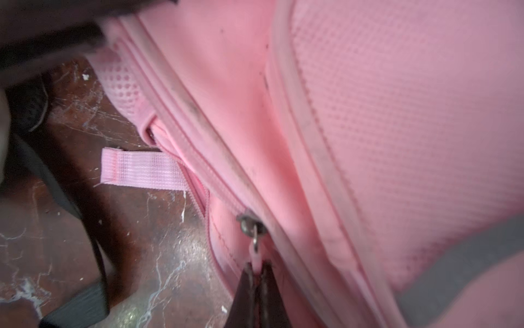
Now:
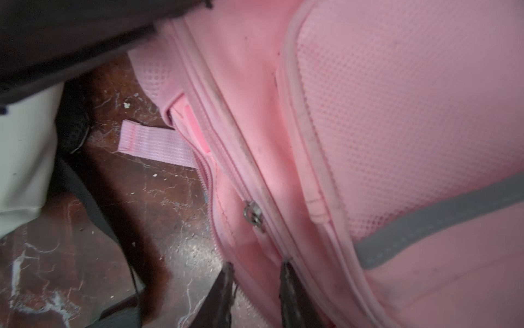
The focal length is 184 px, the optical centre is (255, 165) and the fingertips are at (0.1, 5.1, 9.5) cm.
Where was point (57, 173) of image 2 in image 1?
[16, 153]
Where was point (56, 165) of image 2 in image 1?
[15, 144]
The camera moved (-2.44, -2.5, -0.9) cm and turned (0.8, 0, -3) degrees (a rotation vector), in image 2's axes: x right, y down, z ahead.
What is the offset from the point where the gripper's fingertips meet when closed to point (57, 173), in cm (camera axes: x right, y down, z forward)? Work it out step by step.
Same point in image 1: (16, 153)
Lens distortion: small
With the camera's turn undone = (16, 153) rotated by (-0.8, 0, 3) degrees = (17, 143)
Disparity in x = 17 - 57 = -40 px
Pixels from centre = 17 - 255 = -238 px
Depth = (focal length · move right - pixels from centre · move ahead) / disparity = (184 · (-2.44) - (-238) · (-0.9)) / (-40) = (-448.96 - 214.2) / (-40) = -663.16 / (-40) = 16.6 cm
Right of the camera = (x - centre x) · depth / focal length = (57 - 255) · 16.6 / 184 = -17.9 cm
Down from the camera = (y - centre y) · depth / focal length = (173 - 165) · 16.6 / 184 = 0.7 cm
Offset = (right, down, depth) - fingertips = (-17.9, 0.7, 16.6) - (0.1, 5.1, 9.5) = (-18.0, -4.4, 7.1) cm
Between the fingers? no
